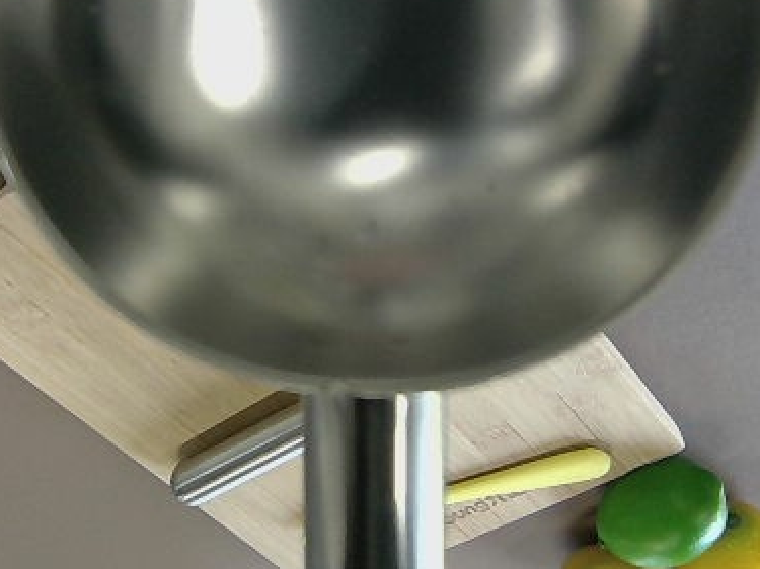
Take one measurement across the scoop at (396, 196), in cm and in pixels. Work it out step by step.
True span ≈ 8.6 cm
Opposite edges: (27, 196), (720, 196)
Apparent span = 720 - 27 = 693 px
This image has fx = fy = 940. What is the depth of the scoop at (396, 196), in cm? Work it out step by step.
Distance from the camera = focal length * true span / apparent span = 940 * 8.6 / 693 = 11.7 cm
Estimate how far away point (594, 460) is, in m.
0.480
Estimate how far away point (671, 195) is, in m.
0.111
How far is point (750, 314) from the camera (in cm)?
45.3
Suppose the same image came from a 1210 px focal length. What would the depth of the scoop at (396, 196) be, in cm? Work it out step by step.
Distance from the camera = focal length * true span / apparent span = 1210 * 8.6 / 693 = 15.0 cm
